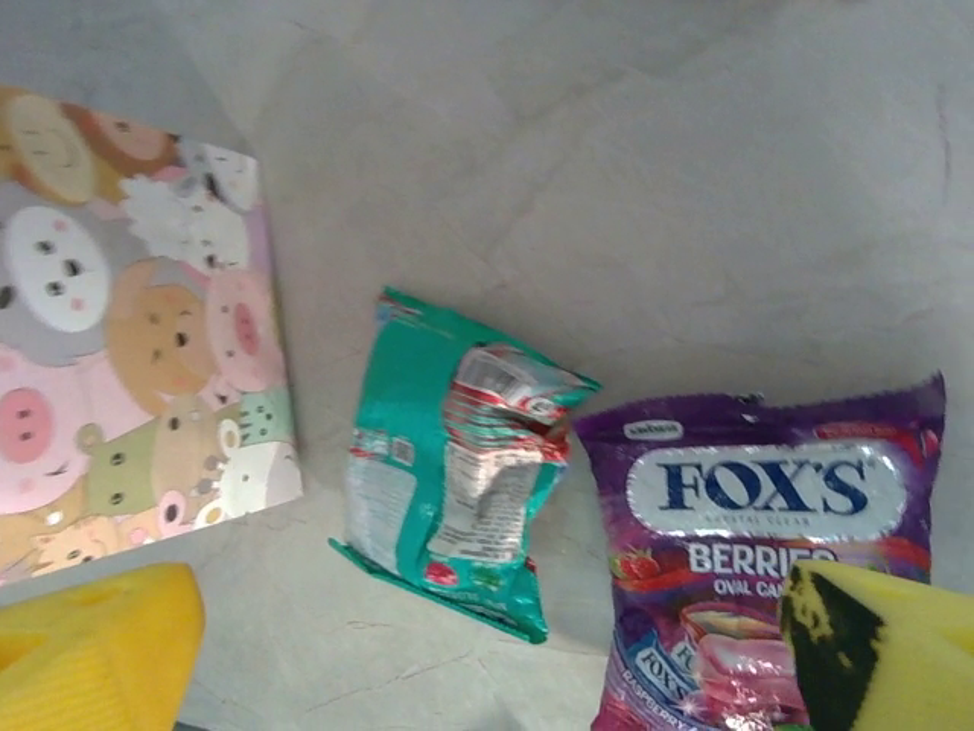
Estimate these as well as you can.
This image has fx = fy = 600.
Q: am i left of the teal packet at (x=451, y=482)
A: No.
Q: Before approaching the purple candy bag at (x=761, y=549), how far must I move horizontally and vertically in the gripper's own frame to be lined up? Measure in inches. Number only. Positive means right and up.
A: 4.2, -3.6
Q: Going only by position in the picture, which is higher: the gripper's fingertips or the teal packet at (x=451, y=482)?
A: The teal packet at (x=451, y=482).
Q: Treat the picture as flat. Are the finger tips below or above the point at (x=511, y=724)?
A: Above.
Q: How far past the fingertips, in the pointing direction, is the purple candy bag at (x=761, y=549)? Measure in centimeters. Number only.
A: 10.8
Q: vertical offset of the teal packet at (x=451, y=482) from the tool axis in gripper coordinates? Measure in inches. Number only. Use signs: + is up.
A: -3.7
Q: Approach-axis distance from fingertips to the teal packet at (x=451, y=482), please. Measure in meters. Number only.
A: 0.154
